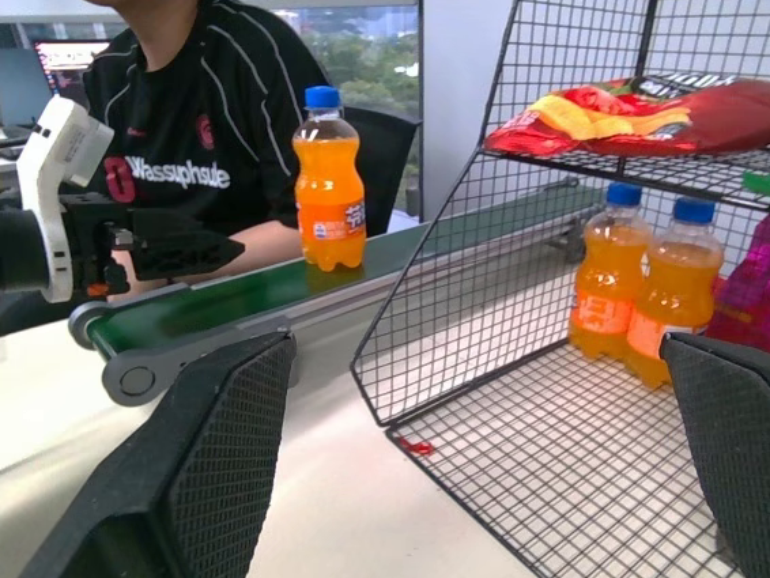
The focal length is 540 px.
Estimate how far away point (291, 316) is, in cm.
44.0
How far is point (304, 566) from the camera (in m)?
0.306
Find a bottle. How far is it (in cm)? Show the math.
Location: (331, 206)
Edges: (324, 88), (333, 269)
Size in the image = √((333 − 324)² + (269 − 88)²) = 181 px
True size ≈ 15.8 cm
Distance = focal length × true size / size in the image = 540 × 15.8 / 181 = 47.1 cm
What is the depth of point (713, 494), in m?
0.085
